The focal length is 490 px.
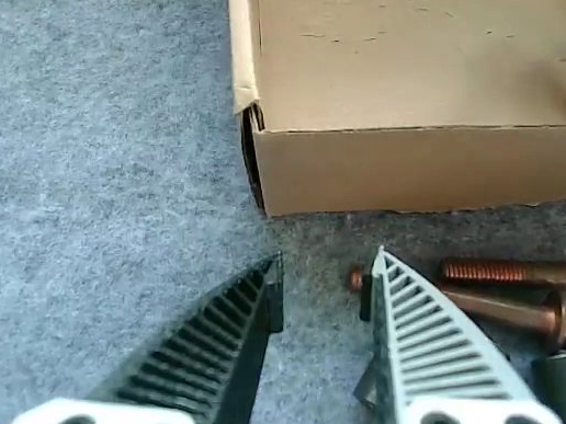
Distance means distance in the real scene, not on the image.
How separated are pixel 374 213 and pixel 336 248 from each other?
2.0cm

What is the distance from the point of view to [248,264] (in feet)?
0.569

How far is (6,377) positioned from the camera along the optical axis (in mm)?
162

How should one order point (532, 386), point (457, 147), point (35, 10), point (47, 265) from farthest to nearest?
point (35, 10) → point (47, 265) → point (532, 386) → point (457, 147)

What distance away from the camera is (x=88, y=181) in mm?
190

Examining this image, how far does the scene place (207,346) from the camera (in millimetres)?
98

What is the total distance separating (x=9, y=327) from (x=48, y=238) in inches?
1.24

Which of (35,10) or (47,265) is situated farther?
(35,10)

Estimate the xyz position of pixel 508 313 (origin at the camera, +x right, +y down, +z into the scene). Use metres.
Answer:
(0.070, 0.032, 0.153)

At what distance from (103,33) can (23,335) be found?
131 mm

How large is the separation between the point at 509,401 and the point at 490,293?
0.293 ft

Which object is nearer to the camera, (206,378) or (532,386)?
(206,378)

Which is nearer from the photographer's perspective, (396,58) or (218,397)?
(218,397)

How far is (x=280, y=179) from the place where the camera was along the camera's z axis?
5.77 inches

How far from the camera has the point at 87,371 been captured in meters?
0.162

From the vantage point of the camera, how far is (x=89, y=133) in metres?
0.199

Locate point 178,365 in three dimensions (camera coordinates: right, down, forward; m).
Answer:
(-0.019, 0.028, 0.093)

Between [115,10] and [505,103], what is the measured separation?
175 mm

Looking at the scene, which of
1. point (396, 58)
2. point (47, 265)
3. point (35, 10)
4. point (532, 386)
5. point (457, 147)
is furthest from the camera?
point (35, 10)

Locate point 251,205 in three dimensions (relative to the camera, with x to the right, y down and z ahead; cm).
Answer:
(-1.1, -0.2, 18.3)

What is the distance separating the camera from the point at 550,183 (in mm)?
156

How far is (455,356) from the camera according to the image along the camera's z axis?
0.300 feet

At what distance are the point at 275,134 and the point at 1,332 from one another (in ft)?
0.382
